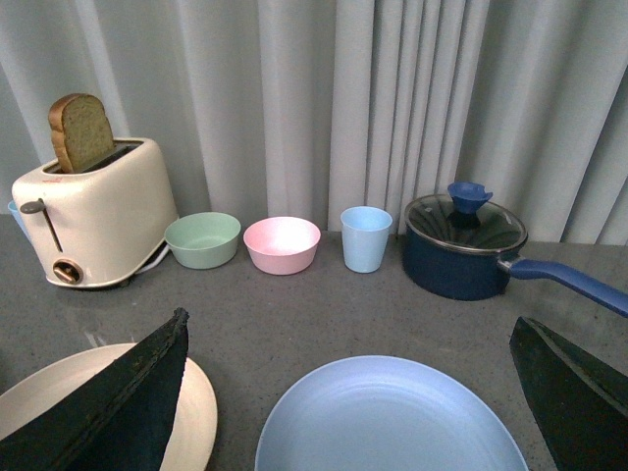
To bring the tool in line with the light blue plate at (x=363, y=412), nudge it right.
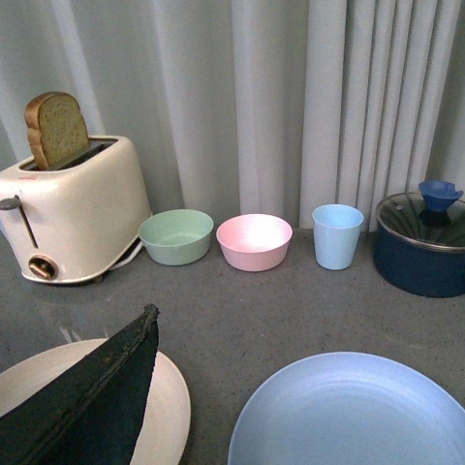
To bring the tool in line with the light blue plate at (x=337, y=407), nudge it right.
